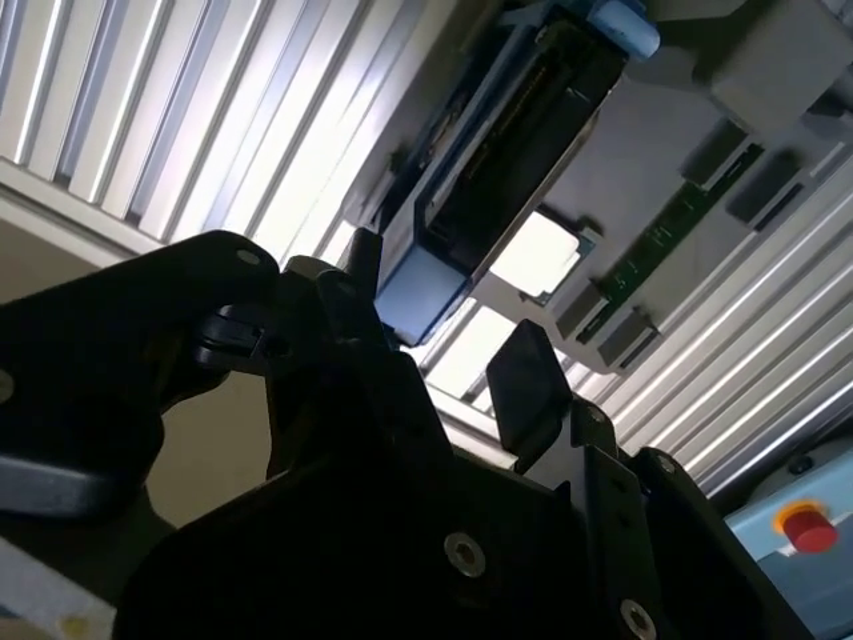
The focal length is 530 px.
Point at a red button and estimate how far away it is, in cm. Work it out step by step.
Position in the image: (809, 532)
Opposite edges: (792, 543), (827, 520)
Size in pixels = sqrt((827 - 792)^2 + (543 - 520)^2) = 42 px
Real size ≈ 2.8 cm
Distance = focal length * real size / size in pixels = 530 * 2.8 / 42 = 35.3 cm
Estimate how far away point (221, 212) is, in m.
0.30
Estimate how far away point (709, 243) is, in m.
0.31
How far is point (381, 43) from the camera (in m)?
0.26
